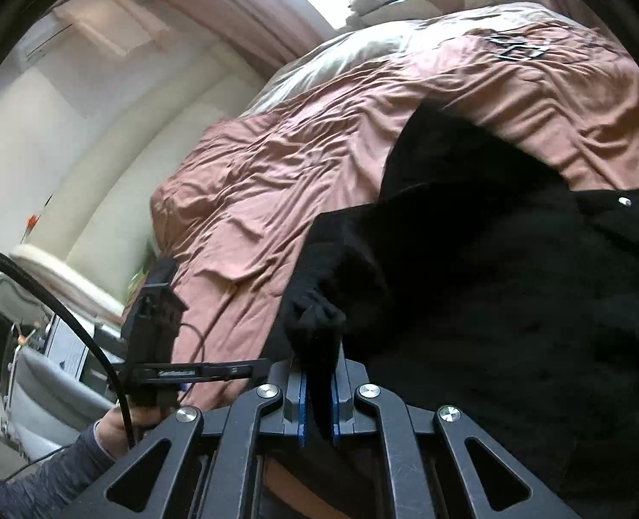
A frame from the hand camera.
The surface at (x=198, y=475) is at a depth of 5.1 centimeters.
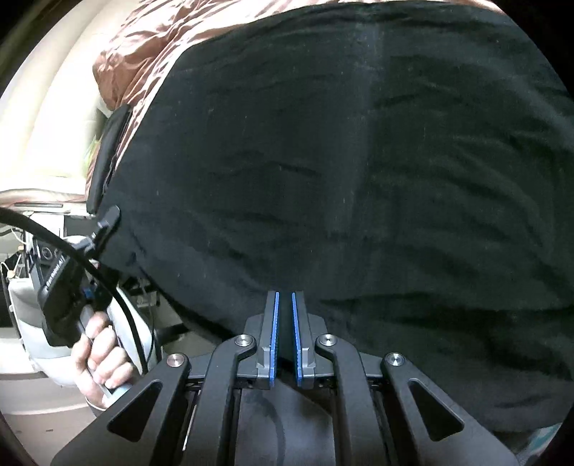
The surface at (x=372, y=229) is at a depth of 12.9 centimeters.
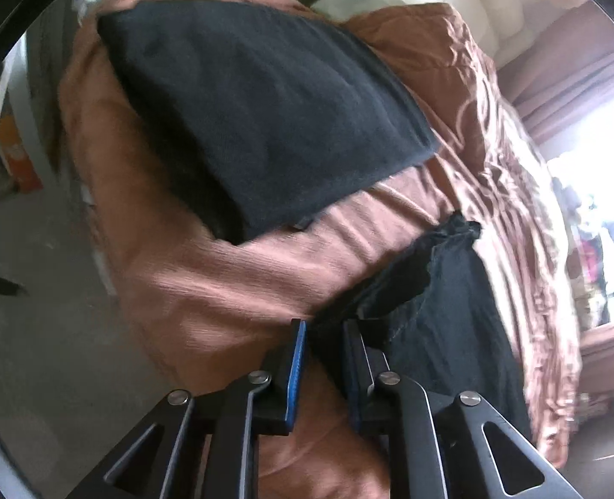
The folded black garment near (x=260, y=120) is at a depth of 12.3 centimeters.
